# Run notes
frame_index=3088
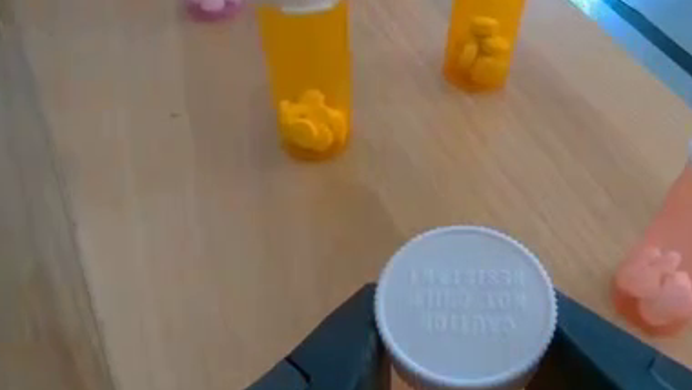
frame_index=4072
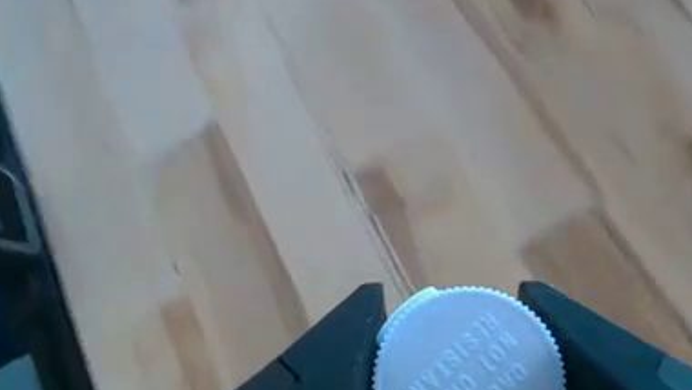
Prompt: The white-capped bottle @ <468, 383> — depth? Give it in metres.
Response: About 0.081 meters.

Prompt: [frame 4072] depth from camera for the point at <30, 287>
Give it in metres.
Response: About 0.274 meters.

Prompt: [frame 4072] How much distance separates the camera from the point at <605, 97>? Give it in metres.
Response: About 0.248 meters.

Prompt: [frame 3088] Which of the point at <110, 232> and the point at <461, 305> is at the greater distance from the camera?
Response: The point at <110, 232>.

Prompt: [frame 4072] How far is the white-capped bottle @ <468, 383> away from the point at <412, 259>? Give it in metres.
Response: About 0.166 meters.

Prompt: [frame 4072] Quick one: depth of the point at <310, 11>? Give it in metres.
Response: About 0.294 meters.

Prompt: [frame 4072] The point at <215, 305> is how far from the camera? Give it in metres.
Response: About 0.260 meters.

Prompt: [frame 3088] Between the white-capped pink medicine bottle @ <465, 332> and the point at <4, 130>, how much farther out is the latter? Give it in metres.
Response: About 0.316 meters.

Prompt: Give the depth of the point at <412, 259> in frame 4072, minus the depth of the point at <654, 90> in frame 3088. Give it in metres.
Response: 0.048 meters.

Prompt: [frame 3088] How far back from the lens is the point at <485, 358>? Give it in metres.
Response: About 0.079 meters.

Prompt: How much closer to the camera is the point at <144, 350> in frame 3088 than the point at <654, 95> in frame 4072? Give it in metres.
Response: 0.097 meters.

